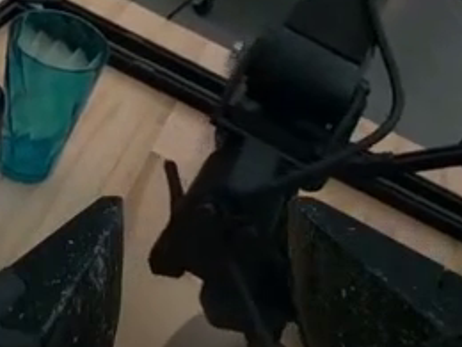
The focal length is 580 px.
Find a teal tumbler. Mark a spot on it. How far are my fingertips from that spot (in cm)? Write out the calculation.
Where the fingertips would meet: at (217, 229), depth ≈ 11.0 cm
Teal tumbler: at (55, 45), depth ≈ 53.6 cm
Ahead = object depth − fingertip depth = 53.6 − 11.0 = 42.6 cm
Right of the fingertips ≈ -11.0 cm
Down from the fingertips ≈ -9.6 cm
Total distance = √(ahead² + right² + down²) = √(42.6² + (-11.0)² + (-9.6)²) = 45.0 cm
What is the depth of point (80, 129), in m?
0.67
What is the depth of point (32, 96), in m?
0.50
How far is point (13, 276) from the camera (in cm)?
7.3
